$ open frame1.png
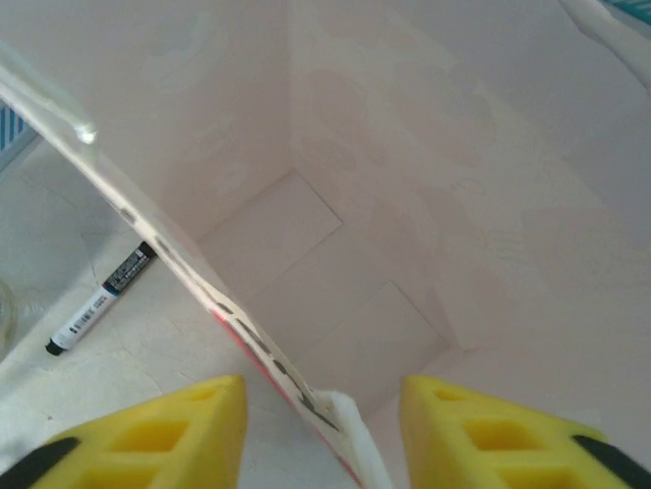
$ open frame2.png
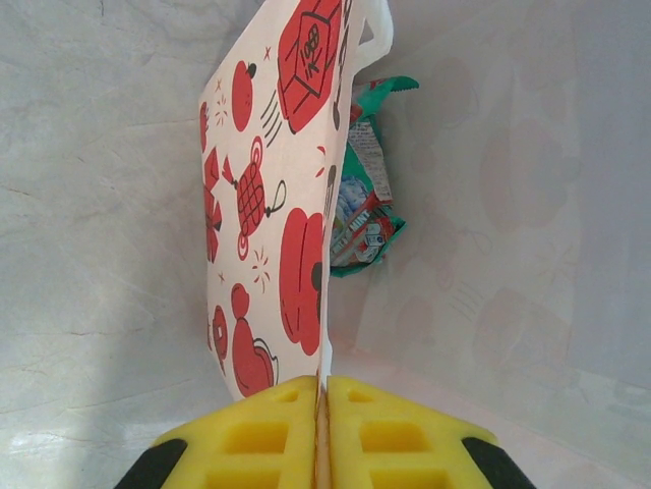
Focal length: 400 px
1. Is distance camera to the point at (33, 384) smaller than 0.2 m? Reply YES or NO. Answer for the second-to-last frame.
NO
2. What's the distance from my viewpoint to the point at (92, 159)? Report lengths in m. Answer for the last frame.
About 0.282 m
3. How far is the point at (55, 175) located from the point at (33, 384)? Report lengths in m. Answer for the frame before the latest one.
About 0.180 m
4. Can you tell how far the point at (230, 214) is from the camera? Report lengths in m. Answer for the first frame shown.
About 0.353 m
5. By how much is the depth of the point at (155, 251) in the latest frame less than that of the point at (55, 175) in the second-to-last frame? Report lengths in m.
0.057 m
